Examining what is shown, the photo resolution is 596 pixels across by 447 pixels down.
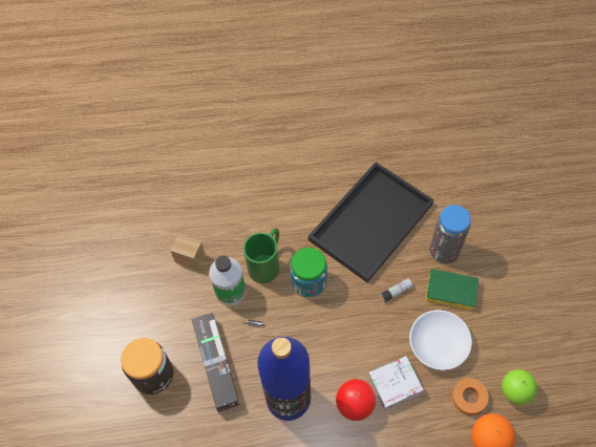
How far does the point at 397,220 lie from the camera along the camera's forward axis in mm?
1625

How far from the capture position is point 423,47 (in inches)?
73.40

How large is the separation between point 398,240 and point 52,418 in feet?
2.548

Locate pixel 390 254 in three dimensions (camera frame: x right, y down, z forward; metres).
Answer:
(0.202, 0.067, 1.585)

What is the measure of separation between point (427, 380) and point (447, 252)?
0.266 metres

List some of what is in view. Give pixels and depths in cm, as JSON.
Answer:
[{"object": "jar", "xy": [147, 366], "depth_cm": 137.4}, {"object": "block", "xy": [188, 252], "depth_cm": 153.9}, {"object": "bowl", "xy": [440, 339], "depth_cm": 149.2}, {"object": "box", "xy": [215, 363], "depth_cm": 144.6}]

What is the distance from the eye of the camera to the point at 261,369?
4.036 feet

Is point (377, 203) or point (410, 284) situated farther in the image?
point (377, 203)

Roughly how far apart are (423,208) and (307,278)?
0.332 m

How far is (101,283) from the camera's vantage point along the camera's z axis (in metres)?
1.577

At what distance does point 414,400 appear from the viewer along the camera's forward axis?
144.0 cm

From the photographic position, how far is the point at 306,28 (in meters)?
1.903

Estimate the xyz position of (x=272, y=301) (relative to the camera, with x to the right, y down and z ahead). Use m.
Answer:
(-0.053, 0.164, 1.546)

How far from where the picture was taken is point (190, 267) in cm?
158.5

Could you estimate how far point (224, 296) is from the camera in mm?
1502

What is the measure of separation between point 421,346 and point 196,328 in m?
0.454

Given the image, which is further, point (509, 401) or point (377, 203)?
point (377, 203)
